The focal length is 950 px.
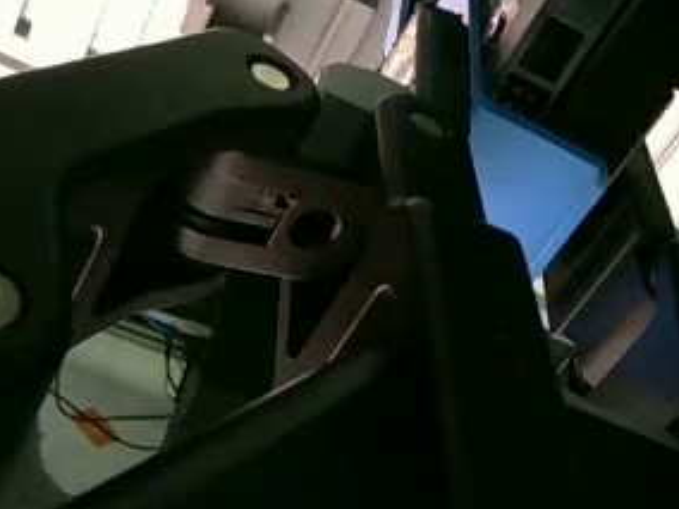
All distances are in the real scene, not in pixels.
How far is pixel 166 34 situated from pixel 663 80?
43.6 centimetres

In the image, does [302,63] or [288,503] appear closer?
[288,503]

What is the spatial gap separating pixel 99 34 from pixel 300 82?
1.500ft

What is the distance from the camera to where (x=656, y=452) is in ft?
0.290

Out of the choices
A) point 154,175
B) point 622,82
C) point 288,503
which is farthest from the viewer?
point 622,82

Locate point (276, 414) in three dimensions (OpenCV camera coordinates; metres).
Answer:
(-0.005, 0.013, 0.078)

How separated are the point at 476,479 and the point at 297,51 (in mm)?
462

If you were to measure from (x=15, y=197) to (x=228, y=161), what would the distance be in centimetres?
2.7

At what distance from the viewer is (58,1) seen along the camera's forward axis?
527mm

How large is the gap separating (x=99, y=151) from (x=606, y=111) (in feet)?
0.250

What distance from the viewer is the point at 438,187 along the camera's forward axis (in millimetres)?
102

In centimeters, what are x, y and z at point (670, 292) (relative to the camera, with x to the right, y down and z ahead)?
(4.2, 0.5, 11.7)

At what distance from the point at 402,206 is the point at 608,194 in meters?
0.056

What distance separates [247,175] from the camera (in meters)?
0.104

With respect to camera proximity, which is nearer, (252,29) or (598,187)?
(598,187)

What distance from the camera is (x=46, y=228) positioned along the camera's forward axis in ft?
0.259

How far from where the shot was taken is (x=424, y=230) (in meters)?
0.094

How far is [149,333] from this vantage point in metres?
1.535

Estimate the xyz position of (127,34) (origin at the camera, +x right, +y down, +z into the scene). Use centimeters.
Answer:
(-11.6, -12.3, 53.4)

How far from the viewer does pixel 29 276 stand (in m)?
0.075

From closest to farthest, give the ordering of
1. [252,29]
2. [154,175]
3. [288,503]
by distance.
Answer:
[288,503] < [154,175] < [252,29]

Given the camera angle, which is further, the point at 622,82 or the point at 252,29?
the point at 252,29

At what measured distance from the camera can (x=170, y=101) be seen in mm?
97
